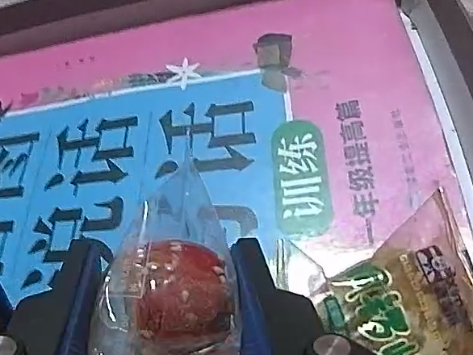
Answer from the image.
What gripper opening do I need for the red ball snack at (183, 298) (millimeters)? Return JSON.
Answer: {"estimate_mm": 20}
